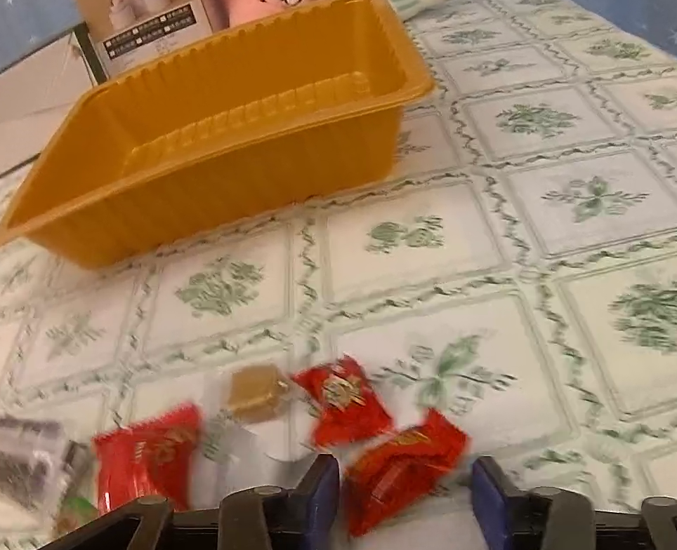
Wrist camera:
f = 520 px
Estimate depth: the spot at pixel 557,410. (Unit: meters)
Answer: 0.167 m
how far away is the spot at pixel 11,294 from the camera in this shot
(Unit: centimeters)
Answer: 34.7 cm
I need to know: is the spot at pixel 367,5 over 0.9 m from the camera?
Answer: Nope
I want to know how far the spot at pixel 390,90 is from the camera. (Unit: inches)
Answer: 12.0 in
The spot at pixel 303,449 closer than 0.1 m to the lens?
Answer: Nope
